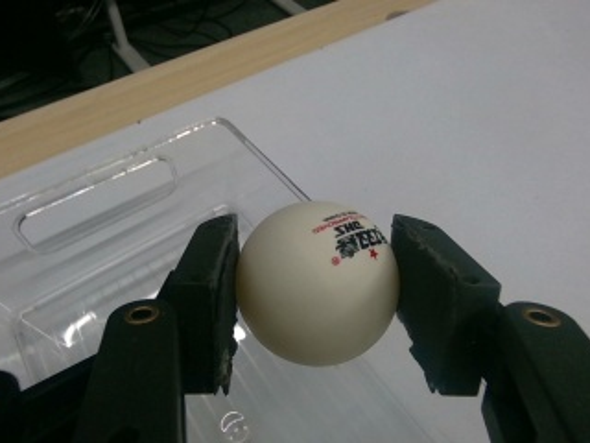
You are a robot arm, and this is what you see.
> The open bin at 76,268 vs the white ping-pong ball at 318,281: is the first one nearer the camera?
no
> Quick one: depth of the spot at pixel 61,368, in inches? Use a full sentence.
The distance from the camera to the spot at pixel 61,368 is 9 inches.
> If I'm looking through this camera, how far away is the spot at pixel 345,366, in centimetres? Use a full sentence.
Along the camera's viewing axis, the spot at pixel 345,366 is 23 centimetres out.
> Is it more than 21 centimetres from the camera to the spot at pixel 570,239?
yes
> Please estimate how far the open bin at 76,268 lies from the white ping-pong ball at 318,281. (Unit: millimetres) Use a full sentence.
The estimated distance from the white ping-pong ball at 318,281 to the open bin at 76,268 is 232 millimetres.
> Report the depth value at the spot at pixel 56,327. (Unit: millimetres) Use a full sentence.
The distance from the camera to the spot at pixel 56,327 is 230 millimetres.
